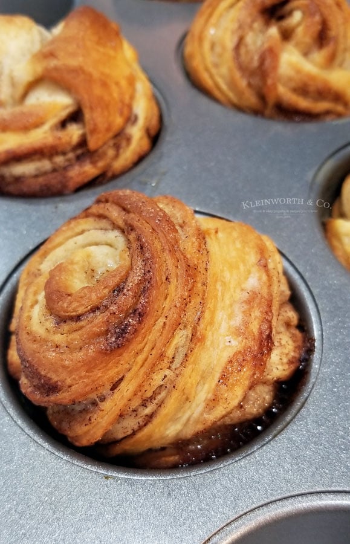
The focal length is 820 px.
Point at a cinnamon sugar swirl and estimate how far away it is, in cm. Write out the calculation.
Location: (153, 325)
Endpoints: (12, 340), (295, 310)
Apparent size = √((295 − 12)² + (340 − 310)²) = 285 px
Physical size ≈ 6.6 cm
Distance = focal length × physical size ÷ apparent size = 820 × 6.6 ÷ 285 = 19.0 cm
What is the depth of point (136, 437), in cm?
19.2
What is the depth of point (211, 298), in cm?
19.4
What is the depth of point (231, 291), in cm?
19.9
